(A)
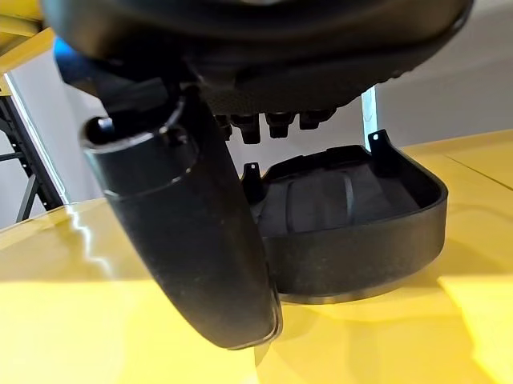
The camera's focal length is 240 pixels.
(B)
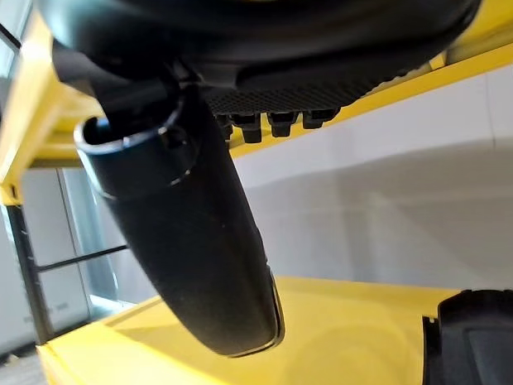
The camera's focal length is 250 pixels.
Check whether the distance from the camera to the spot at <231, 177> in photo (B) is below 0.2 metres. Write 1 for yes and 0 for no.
1
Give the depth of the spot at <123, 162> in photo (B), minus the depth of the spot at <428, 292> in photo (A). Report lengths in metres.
-0.072 metres
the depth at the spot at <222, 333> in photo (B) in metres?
0.076 metres
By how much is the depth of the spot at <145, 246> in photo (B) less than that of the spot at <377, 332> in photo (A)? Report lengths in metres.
0.053 metres
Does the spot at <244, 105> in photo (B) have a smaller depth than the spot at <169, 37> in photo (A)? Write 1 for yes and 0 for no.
0
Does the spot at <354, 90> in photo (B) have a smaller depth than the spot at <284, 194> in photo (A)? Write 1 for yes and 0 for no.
1
